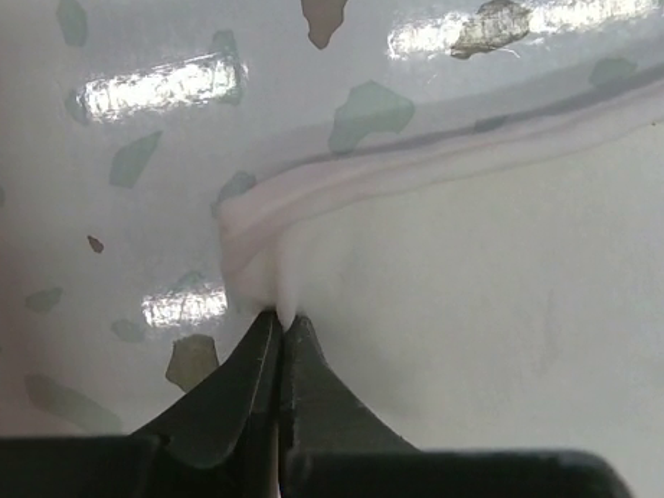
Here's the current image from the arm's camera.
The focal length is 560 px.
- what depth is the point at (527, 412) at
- About 161 mm
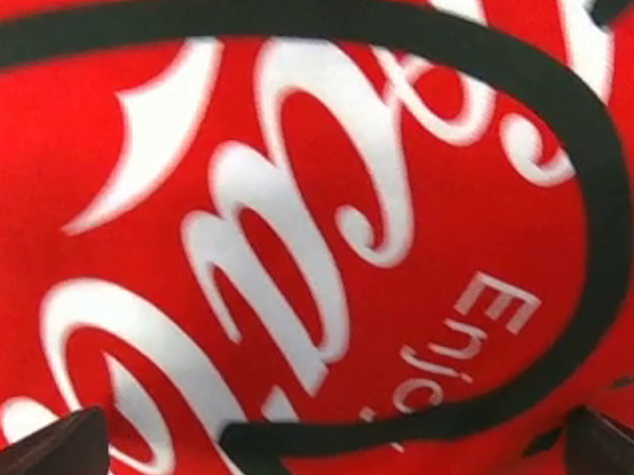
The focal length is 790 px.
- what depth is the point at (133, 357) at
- About 148 mm
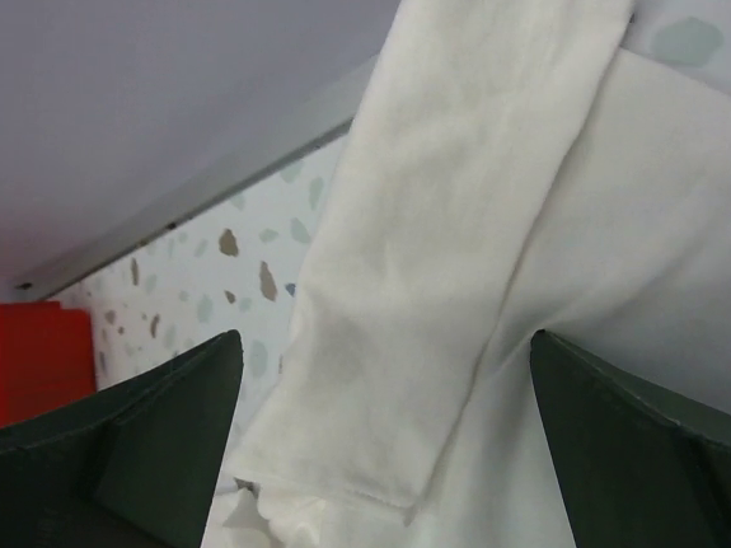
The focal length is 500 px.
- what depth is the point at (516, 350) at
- About 149 mm
